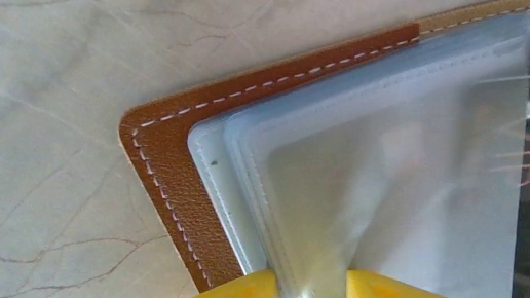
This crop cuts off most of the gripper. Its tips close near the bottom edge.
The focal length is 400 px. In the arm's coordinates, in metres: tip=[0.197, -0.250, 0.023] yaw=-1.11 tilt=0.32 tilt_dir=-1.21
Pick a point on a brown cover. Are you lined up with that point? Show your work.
Brown cover: at (154, 128)
Going straight down, the gripper lands at: (312, 290)
Error right in the image ≈ -0.027 m
Error up in the image ≈ 0.042 m
Image right, in the arm's axes = (cos(yaw), sin(yaw)) = (cos(-1.11), sin(-1.11)) = (0.445, -0.896)
Image up, in the arm's axes = (-sin(yaw), cos(yaw)) = (0.896, 0.445)
Move = error right × image right + error up × image up = -0.027 × (0.445, -0.896) + 0.042 × (0.896, 0.445) = (0.026, 0.043) m
Goal = tip + move = (0.197, -0.250) + (0.026, 0.043) = (0.223, -0.207) m
Distance to move = √(0.026² + 0.043²) = 0.050 m
Lined up (within 0.02 m)? 0.050 ≥ 0.02, so no
